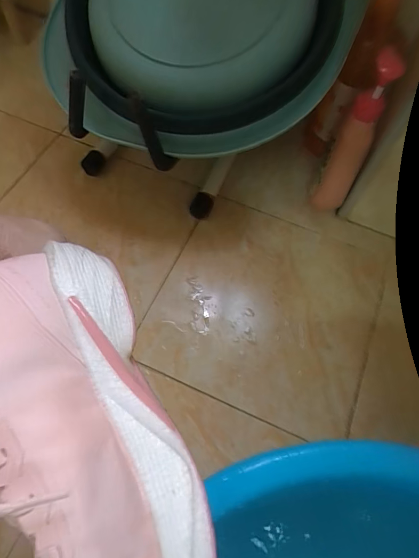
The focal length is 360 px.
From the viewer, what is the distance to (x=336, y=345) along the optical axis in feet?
1.61

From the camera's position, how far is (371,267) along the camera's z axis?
1.787ft

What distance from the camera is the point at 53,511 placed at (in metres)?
0.15

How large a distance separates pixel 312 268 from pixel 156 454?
419 mm

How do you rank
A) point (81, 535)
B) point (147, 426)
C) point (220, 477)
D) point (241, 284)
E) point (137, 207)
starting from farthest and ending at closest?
1. point (137, 207)
2. point (241, 284)
3. point (220, 477)
4. point (147, 426)
5. point (81, 535)

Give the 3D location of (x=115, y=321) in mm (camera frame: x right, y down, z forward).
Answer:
(-56, 26, 214)

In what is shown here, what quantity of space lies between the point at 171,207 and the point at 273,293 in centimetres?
21.4

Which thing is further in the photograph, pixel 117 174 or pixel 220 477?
pixel 117 174

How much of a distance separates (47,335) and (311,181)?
508mm

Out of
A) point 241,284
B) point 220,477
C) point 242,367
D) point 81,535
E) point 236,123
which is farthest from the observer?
point 241,284

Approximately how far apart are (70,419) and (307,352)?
376 millimetres

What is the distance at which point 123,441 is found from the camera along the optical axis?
0.17 metres

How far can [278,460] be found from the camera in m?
0.27

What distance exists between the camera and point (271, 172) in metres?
0.61

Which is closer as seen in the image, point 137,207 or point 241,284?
point 241,284

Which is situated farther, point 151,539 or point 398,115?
point 398,115

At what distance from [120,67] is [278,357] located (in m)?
0.41

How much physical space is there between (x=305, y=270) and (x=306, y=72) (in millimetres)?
260

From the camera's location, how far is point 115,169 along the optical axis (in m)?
0.61

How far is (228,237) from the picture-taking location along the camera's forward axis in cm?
55.9

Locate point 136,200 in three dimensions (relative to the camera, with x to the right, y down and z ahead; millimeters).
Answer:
(-120, -128, 585)

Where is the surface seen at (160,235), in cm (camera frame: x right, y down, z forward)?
(-7.8, -6.9, 56.1)

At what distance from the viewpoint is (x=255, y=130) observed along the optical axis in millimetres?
430
